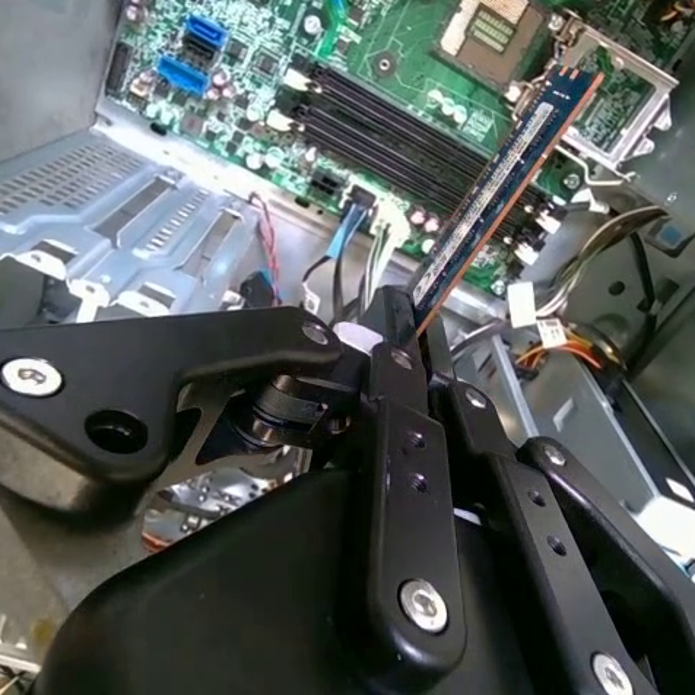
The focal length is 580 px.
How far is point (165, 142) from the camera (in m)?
0.31
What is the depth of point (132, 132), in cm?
30.5
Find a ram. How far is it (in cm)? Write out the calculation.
Pixel: (505, 186)
Opposite edges: (412, 299), (579, 70)
Apparent span = √((579 − 412)² + (299 − 70)²) = 283 px
True span ≈ 6.5 cm
Depth = focal length × true span / apparent span = 580 × 6.5 / 283 = 13.3 cm
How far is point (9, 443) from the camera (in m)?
0.06
